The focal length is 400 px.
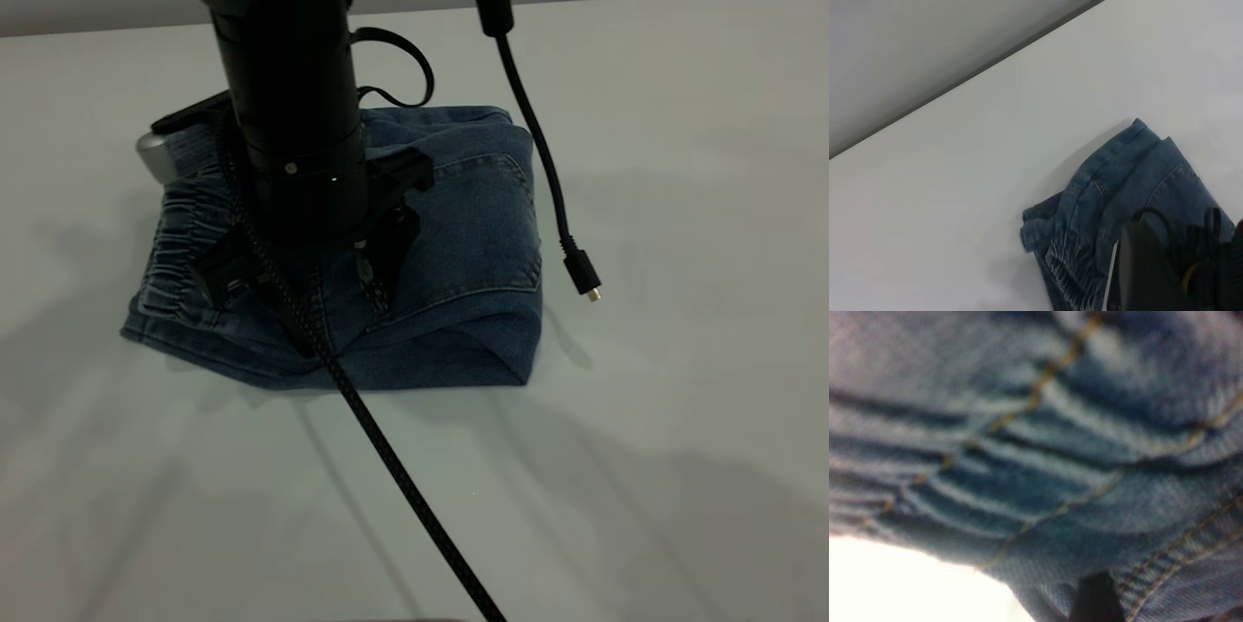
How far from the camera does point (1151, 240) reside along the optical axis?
11.2cm

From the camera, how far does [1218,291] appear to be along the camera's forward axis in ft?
0.399

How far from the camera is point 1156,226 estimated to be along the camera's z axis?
0.426 metres

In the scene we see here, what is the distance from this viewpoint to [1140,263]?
3.93 inches

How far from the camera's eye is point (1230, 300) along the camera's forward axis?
11.2 centimetres
